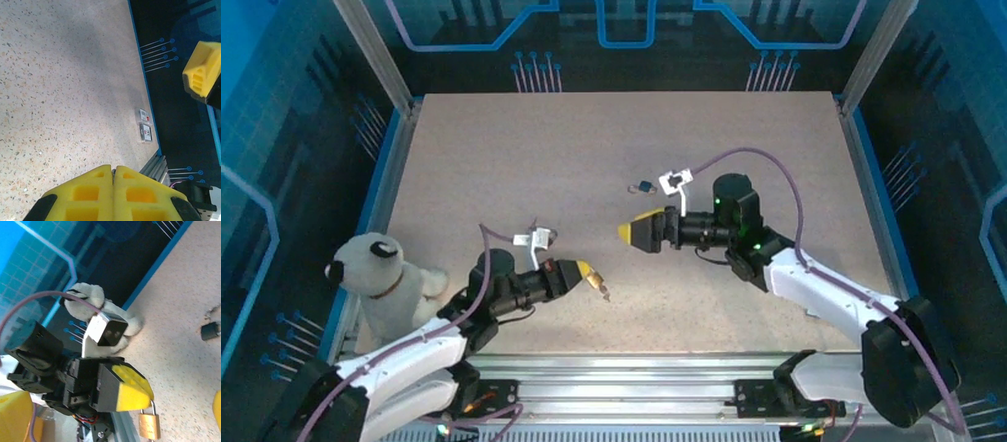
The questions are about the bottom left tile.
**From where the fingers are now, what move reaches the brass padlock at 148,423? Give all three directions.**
3.1 cm right, 10.4 cm down and 6.5 cm forward to reach the brass padlock at 148,423.

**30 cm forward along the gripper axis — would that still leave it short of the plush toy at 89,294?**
Yep

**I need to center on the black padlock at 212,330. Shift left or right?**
For the black padlock at 212,330, it's right.

